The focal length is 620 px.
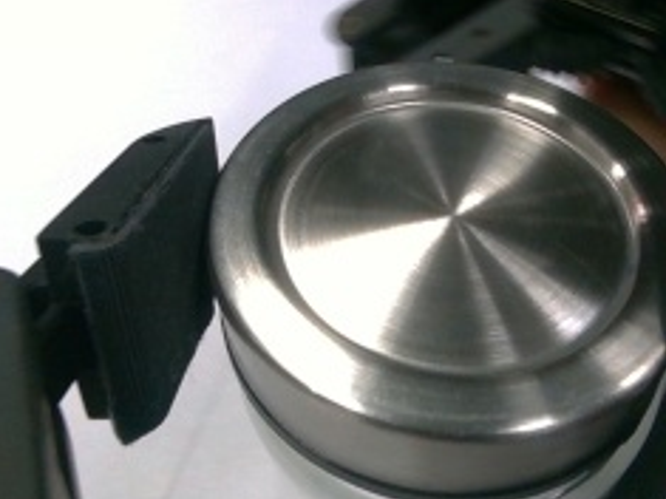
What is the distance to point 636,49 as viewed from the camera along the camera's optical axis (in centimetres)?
11.3

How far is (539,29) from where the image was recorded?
122 millimetres

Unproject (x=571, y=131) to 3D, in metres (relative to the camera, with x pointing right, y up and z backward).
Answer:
(0.037, 0.018, -0.091)

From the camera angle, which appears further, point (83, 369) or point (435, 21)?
point (435, 21)

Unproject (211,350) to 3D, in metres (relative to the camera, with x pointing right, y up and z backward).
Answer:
(-0.047, -0.040, -0.254)

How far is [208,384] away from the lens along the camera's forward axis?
0.24 meters

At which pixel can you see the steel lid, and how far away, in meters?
(452, 267), 0.081 meters

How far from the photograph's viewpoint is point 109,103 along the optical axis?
0.34 m

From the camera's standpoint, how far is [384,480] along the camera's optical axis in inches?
3.10

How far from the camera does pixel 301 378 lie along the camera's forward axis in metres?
0.07

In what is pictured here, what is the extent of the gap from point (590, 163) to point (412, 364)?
0.139 ft

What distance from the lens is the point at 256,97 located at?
33.4cm

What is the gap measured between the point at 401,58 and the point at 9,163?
0.826ft

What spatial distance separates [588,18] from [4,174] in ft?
0.97

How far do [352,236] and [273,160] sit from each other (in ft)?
0.06

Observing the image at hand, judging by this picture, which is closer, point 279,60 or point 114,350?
point 114,350

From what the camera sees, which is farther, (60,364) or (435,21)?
(435,21)

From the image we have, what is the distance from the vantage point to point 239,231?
0.282ft
